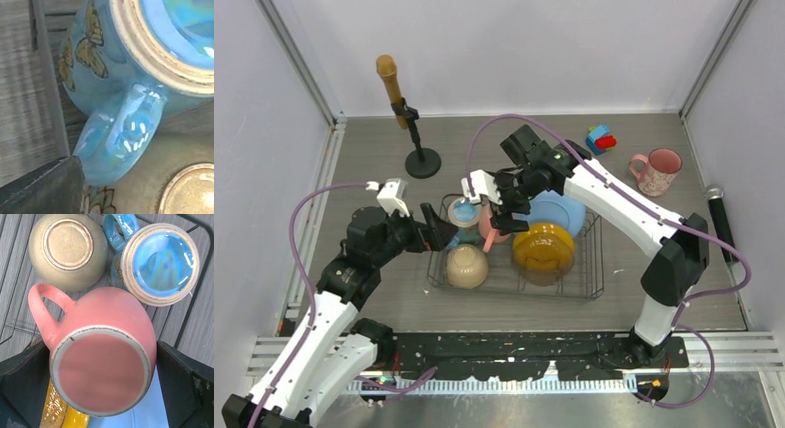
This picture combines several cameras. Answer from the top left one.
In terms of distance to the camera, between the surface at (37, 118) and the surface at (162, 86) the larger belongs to the surface at (37, 118).
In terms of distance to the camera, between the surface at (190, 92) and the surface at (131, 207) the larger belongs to the surface at (131, 207).
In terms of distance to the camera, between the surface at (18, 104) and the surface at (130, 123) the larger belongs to the surface at (18, 104).
